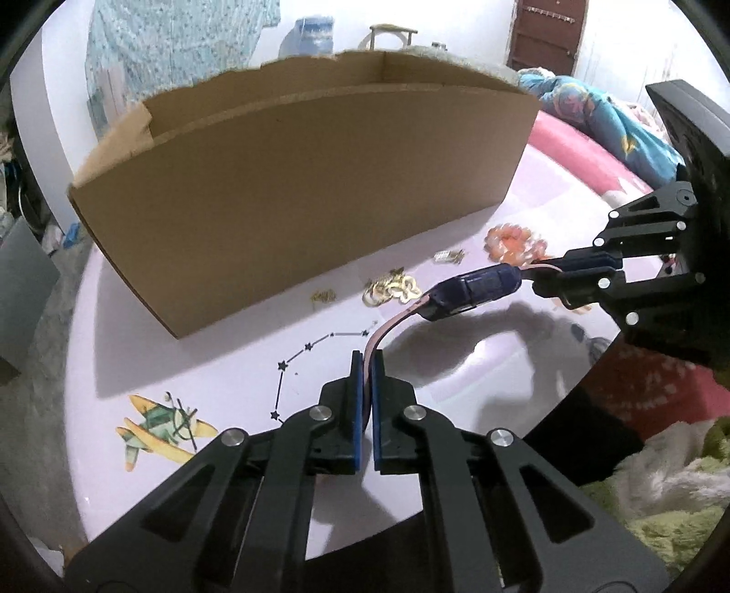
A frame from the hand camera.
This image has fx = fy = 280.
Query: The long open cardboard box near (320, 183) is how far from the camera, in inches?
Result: 5.0 in, roughly.
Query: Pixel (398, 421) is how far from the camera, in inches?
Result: 3.0 in, roughly.
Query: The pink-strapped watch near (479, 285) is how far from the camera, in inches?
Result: 4.5 in, roughly.
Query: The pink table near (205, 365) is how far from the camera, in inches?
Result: 5.1 in, roughly.
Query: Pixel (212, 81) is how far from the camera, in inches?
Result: 7.6 in, roughly.
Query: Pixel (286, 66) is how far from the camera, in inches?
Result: 8.7 in, roughly.
